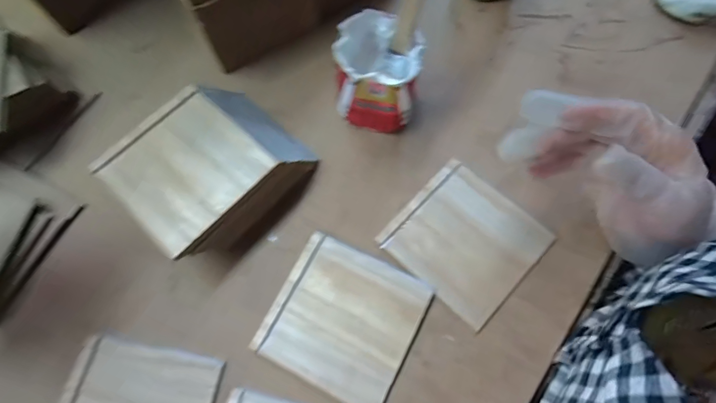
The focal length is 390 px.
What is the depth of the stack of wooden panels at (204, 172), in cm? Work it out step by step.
Edge pixels: (140, 226), (266, 112)
Physical size ≈ 14.4 cm
Size in pixels = √((266 - 140)² + (226 - 112)²) = 170 px
Depth = focal length × physical size / size in pixels = 390 × 14.4 / 170 = 33.0 cm
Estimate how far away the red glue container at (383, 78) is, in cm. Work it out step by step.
Edge pixels: (377, 10), (377, 132)
Physical size ≈ 10.6 cm
Size in pixels = 132 - 10 = 122 px
Depth = focal length × physical size / size in pixels = 390 × 10.6 / 122 = 33.9 cm
